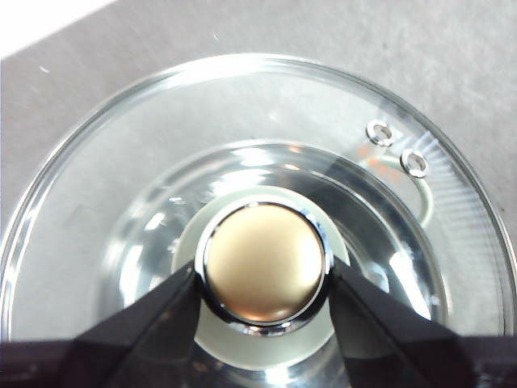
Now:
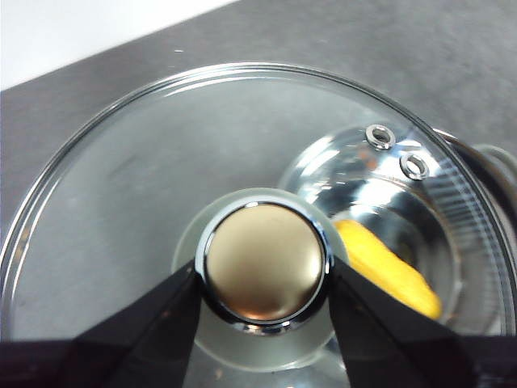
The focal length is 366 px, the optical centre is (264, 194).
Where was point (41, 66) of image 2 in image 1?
out of view
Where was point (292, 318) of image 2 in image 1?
moved
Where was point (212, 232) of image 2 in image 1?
moved
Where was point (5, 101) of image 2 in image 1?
out of view
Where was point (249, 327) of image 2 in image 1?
moved
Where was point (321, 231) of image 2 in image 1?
moved
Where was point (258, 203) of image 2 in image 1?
moved
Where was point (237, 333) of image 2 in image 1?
moved
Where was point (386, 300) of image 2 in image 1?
on the gripper
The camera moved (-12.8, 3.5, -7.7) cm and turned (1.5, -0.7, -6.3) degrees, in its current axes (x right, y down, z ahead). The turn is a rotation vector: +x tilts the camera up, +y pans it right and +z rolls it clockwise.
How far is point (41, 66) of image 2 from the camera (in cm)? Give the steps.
In image 1: out of view, so can't triangulate
Depth: about 50.2 cm
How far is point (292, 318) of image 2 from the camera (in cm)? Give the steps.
In image 1: it moved, so can't triangulate
Depth: about 10.5 cm
